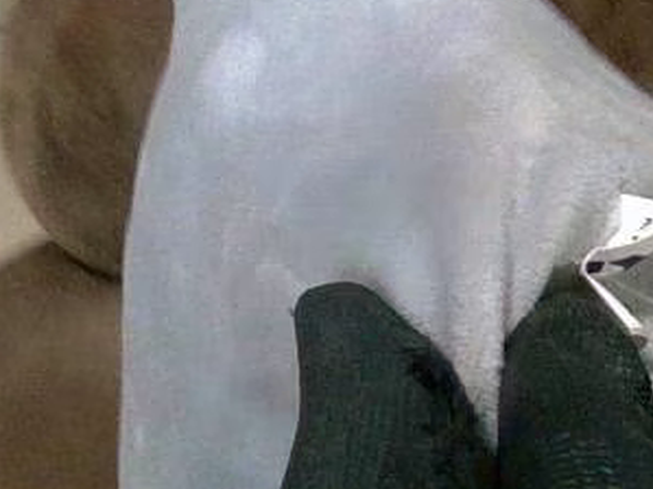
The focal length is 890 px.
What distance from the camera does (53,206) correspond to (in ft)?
2.192

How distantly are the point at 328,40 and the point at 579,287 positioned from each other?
7.8 centimetres

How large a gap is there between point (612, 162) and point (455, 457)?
0.167 feet

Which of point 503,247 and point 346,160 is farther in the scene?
point 346,160

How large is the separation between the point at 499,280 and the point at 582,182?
19mm

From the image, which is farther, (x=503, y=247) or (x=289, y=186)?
(x=289, y=186)

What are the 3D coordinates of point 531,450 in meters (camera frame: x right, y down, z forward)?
(0.015, 0.015, 0.065)

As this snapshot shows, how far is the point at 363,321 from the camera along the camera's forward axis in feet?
0.252

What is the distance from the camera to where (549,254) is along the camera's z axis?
8.6cm

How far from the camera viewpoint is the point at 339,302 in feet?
0.263

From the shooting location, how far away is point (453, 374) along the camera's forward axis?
7.3cm

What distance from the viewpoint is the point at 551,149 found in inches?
3.73

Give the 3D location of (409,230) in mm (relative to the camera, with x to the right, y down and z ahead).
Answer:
(9, -1, 95)

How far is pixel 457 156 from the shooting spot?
9.6cm

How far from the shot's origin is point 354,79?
0.129 m

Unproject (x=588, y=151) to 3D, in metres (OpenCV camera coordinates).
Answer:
(0.030, -0.010, 0.099)

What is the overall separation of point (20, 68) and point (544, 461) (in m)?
0.617

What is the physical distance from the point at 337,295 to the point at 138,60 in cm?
55.2

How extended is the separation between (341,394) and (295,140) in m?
0.076

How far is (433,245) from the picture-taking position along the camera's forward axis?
3.53 inches
